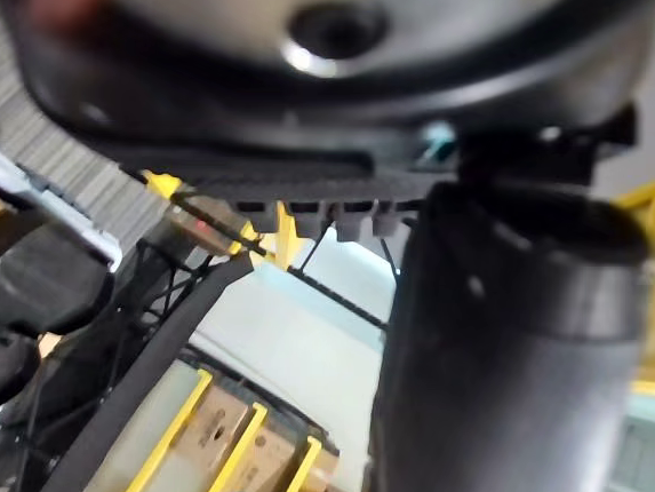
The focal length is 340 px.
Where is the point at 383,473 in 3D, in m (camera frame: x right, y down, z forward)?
(0.010, 0.041, 0.059)

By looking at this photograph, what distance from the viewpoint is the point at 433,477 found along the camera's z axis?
0.046m

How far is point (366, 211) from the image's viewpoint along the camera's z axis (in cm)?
10.0

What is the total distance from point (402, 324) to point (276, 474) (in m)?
1.838

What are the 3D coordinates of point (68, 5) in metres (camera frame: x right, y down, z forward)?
(-0.028, -0.026, 0.038)

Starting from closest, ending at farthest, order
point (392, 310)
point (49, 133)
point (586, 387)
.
point (586, 387)
point (392, 310)
point (49, 133)

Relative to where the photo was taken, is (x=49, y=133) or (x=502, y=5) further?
(x=49, y=133)

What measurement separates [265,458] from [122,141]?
6.025 ft

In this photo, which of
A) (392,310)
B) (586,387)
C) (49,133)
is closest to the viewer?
(586,387)

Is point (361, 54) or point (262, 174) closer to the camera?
point (361, 54)

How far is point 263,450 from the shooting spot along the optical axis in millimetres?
1568

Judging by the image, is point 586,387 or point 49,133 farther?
point 49,133

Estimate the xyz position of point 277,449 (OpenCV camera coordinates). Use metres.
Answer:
(-0.237, 0.962, 1.568)

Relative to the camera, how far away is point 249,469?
1.548m

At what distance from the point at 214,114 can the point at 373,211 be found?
6.1cm

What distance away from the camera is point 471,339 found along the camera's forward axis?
4.2 cm

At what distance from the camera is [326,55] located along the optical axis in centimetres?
4.1

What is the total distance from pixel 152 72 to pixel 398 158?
3.5 cm

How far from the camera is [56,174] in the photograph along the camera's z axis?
4.045 ft

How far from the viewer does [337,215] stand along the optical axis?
105 mm

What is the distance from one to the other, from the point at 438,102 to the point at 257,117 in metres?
0.023

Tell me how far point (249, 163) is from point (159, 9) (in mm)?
22

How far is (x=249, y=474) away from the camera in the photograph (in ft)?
5.061
